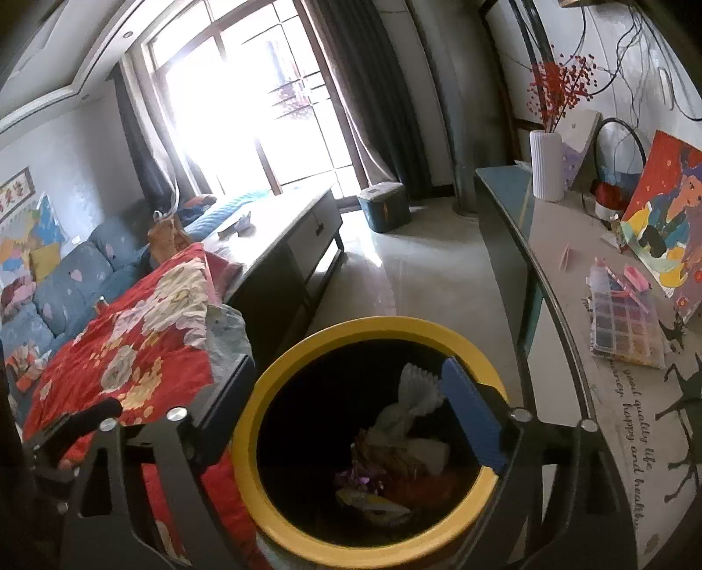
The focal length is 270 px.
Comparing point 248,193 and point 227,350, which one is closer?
point 227,350

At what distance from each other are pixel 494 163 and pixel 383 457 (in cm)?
157.5

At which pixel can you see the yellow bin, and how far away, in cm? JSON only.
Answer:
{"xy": [247, 443], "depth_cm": 23.1}

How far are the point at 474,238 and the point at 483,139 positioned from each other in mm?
588

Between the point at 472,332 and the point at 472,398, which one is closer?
the point at 472,398

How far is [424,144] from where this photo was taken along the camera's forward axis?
1608mm

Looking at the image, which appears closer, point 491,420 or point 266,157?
point 491,420

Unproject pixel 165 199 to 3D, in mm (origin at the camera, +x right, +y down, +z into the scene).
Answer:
(-1802, -870, 2081)

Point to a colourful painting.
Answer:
[667,228]

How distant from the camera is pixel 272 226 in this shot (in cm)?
108.6

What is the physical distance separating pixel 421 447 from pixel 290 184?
2412 millimetres

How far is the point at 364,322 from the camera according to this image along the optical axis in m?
0.324

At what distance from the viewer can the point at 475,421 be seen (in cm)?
7.5

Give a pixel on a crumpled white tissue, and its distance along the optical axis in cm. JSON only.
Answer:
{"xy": [417, 394], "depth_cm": 30.3}

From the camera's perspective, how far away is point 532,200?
1.982 ft

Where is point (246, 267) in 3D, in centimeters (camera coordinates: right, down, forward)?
(-33.1, -6.9, 82.4)

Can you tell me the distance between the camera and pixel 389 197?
5.093 feet

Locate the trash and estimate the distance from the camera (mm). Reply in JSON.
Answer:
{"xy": [395, 456], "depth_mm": 348}

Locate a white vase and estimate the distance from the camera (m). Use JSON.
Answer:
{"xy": [546, 164], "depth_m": 0.520}

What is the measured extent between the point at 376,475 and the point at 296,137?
2.369 m

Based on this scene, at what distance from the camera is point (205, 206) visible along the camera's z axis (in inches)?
83.47

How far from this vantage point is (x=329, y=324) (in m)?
1.146
